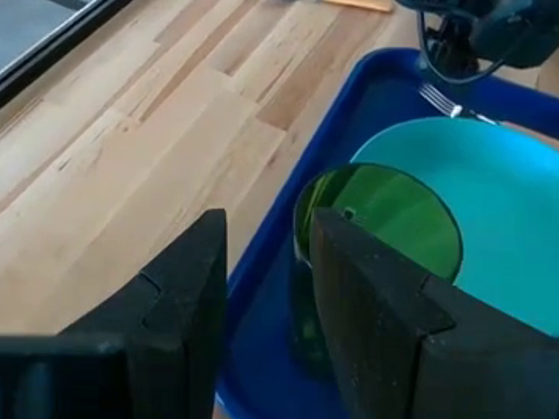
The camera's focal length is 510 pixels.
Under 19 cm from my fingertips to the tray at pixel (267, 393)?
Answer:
No
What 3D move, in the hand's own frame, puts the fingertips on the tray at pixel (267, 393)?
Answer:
It's 1.8 cm right, 23.9 cm down and 18.8 cm forward.
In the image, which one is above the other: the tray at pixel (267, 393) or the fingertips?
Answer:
In the image, the fingertips are above the tray at pixel (267, 393).
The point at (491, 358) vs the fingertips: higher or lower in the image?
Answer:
The point at (491, 358) is lower in the image.
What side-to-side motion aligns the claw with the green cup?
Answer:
About 7.9 cm right, I think.
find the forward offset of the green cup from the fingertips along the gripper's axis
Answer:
The green cup is 19.9 cm ahead.
